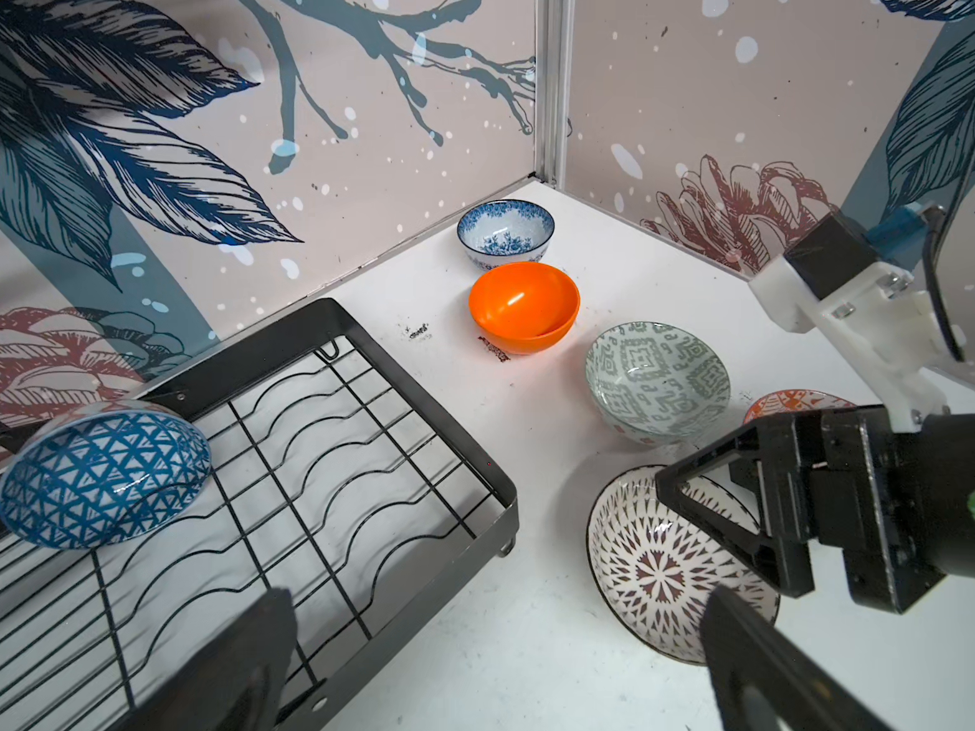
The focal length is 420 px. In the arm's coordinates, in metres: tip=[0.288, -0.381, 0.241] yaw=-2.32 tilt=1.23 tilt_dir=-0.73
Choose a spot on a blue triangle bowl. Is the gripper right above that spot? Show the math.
Blue triangle bowl: at (102, 475)
Where the gripper would land: (509, 723)
Gap right in the picture: about -0.290 m
Gap up in the picture: about 0.127 m
Picture right, in the arm's axes = (cos(yaw), sin(yaw)) = (cos(-2.32), sin(-2.32)) = (-0.681, -0.732)
Picture up, in the arm's axes = (-sin(yaw), cos(yaw)) = (0.732, -0.681)
Move = gap right * picture right + gap up * picture up = -0.290 * (-0.681, -0.732) + 0.127 * (0.732, -0.681) = (0.290, 0.126) m
Goal = tip + move = (0.288, -0.381) + (0.290, 0.126) = (0.578, -0.255) m
Length of the move = sqrt(0.290^2 + 0.126^2) = 0.316 m
Lined up (within 0.02 m)? 0.316 >= 0.02, so no
